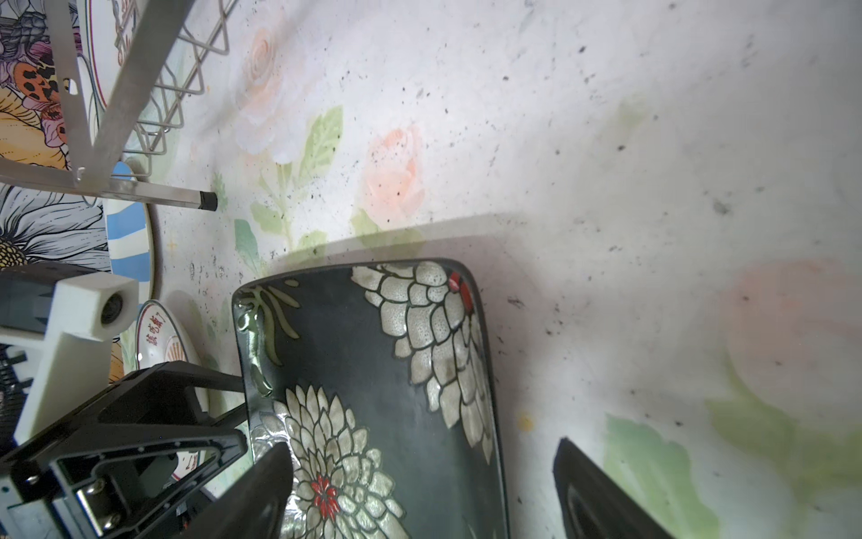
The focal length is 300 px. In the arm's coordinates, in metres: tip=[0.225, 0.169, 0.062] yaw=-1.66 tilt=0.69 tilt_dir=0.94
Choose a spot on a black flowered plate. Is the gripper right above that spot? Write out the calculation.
Black flowered plate: at (363, 343)
Where the gripper would land: (479, 400)
Offset right in the image: about -0.068 m
Offset up in the image: about 0.011 m
Image right, in the arm's axes = (cos(yaw), sin(yaw)) = (cos(-1.66), sin(-1.66)) = (-0.089, -0.996)
Image up, in the arm's axes = (-sin(yaw), cos(yaw)) = (0.996, -0.089)
Move = offset right * image right + offset up * image up = -0.068 * (-0.089, -0.996) + 0.011 * (0.996, -0.089) = (0.017, 0.067) m
Target = tip + move = (0.225, 0.169) + (0.017, 0.067) = (0.242, 0.236) m
Length of the move = sqrt(0.017^2 + 0.067^2) = 0.069 m
Lined up (within 0.02 m)? 0.069 >= 0.02, so no
